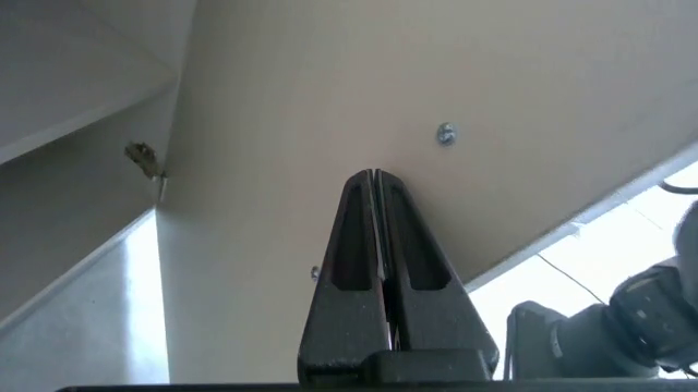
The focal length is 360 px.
Operator: Find the distance between the spot at pixel (80,178) and the camera. Use millimeters. Roughly is fine. Just the number.
Robot: 575
Operator: Farther one, the spot at pixel (50,315) or the spot at pixel (81,31)?
Robot: spot at pixel (50,315)
Operator: The spot at pixel (530,330) is how far from the camera in millimeters? Roughly is fine. Just the number.
Robot: 407
Operator: Depth reading at the spot at pixel (71,173) in millimeters? Roughly is fine. Just the number.
Robot: 572
